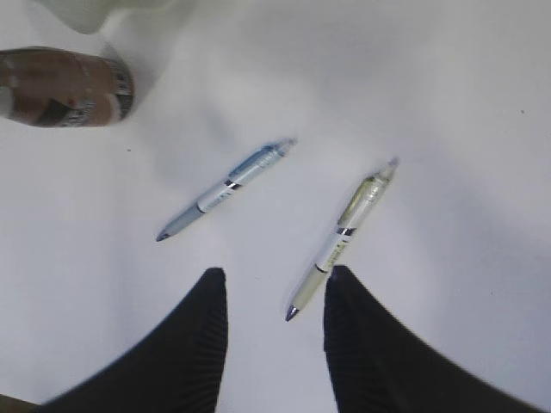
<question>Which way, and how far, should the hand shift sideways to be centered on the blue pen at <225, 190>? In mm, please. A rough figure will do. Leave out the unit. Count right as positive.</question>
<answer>-35</answer>
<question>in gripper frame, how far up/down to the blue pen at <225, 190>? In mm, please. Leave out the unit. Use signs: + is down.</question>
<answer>+68</answer>
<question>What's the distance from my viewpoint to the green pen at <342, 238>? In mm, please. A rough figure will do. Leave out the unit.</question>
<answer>311</answer>
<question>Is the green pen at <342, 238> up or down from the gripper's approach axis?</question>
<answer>down</answer>
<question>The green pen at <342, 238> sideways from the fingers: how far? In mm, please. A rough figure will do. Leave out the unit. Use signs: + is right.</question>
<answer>+53</answer>
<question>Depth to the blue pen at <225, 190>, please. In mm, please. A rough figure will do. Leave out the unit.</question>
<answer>339</answer>
